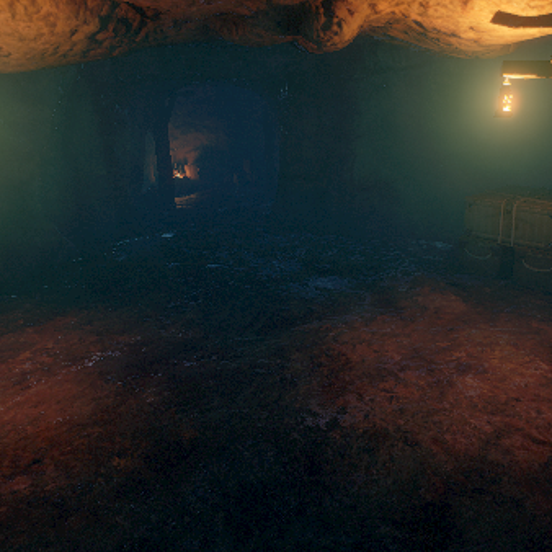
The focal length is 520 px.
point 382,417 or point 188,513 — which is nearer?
point 188,513

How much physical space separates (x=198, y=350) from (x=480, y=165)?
398 inches

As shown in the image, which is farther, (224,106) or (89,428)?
(224,106)

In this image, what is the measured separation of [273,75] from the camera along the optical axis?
14.6 meters

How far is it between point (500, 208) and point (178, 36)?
7.01 meters

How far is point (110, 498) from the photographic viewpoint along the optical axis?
5477mm

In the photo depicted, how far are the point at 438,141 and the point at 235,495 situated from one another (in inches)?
504

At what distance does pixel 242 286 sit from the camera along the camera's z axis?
10840 millimetres

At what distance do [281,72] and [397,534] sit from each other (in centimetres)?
1248

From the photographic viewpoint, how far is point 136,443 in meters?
6.25

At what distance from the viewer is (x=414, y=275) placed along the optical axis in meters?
11.2

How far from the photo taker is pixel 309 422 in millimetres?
6433

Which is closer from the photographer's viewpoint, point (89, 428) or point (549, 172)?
point (89, 428)

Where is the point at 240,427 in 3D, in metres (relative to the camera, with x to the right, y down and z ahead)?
(-0.41, 1.82, 6.43)

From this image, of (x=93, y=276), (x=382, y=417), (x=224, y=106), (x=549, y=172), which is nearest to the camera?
(x=382, y=417)

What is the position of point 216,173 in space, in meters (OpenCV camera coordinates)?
(-2.78, -4.84, 24.60)

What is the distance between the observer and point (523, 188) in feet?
38.6

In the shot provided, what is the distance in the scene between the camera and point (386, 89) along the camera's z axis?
14055 mm

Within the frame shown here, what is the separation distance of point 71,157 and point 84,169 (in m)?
0.54

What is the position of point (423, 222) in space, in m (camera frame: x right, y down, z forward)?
(4.17, -1.51, 14.47)

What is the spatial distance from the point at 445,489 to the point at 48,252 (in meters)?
11.2

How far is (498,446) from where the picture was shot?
5.90m

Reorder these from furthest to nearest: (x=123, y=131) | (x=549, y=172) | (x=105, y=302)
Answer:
(x=123, y=131), (x=549, y=172), (x=105, y=302)
